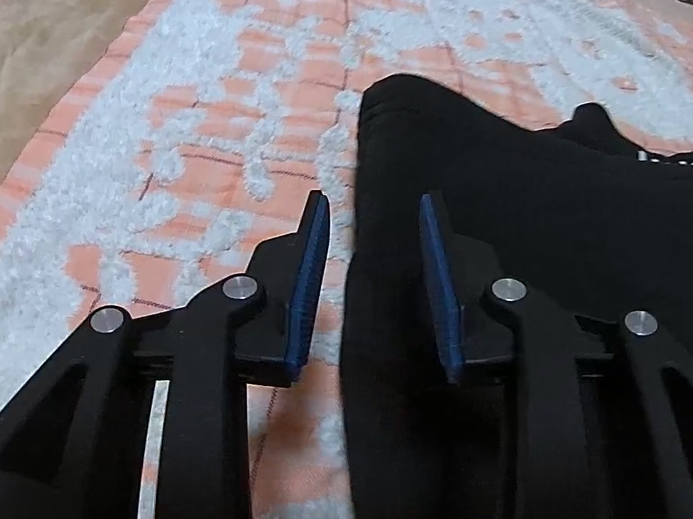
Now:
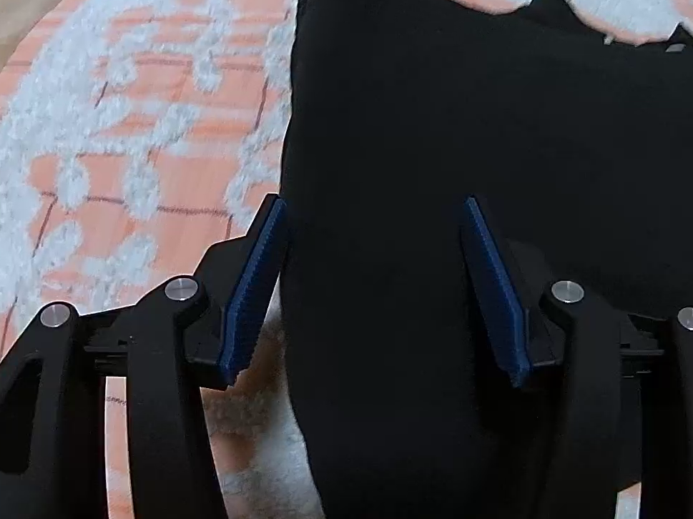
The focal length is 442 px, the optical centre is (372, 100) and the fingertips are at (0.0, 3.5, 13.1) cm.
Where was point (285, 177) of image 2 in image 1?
[350, 308]
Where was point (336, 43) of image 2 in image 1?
[404, 176]
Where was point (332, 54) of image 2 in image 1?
[396, 185]
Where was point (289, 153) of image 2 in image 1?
[353, 285]
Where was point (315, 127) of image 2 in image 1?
[383, 264]
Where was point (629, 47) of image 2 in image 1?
[661, 160]
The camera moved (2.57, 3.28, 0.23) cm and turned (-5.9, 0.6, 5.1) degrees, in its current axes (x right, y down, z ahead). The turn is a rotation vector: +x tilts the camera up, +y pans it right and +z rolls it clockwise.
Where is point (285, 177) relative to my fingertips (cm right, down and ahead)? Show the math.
Match in image 1: (350, 308)
Lens distortion: too large to triangulate
Depth ≈ 14.2 cm
Right of the camera = (x − centre x) × depth / focal length = (285 − 372) × 14.2 / 442 = -2.8 cm
Down from the camera = (y − centre y) × depth / focal length = (177 − 100) × 14.2 / 442 = 2.5 cm
Offset = (right, down, depth) − fingertips = (-2.8, 2.5, 14.2) − (0.0, 3.5, 13.1) = (-2.8, -1.0, 1.1) cm
Between the fingers? maybe
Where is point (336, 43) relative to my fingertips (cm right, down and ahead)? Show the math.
Match in image 1: (404, 176)
Lens distortion: small
Without the rotation = (404, 176) rotated by (5.9, -0.6, -5.1) degrees = (404, 127)
Disparity in y = 127 − 43 = 84 px
Pixels from centre = 127 − 100 = 27 px
Depth = (focal length × move down − pixels from centre × move ahead) / disparity = (442 × 3.28 − 27 × 0.23) / 84 = (1449.76 − 6.21) / 84 = 1443.55 / 84 = 17.2 cm
Right of the camera = (x − centre x) × depth / focal length = (336 − 372) × 17.2 / 442 = -1.4 cm
Down from the camera = (y − centre y) × depth / focal length = (43 − 100) × 17.2 / 442 = -2.2 cm
Offset = (right, down, depth) − fingertips = (-1.4, -2.2, 17.2) − (0.0, 3.5, 13.1) = (-1.4, -5.7, 4.1) cm
Between the fingers? no
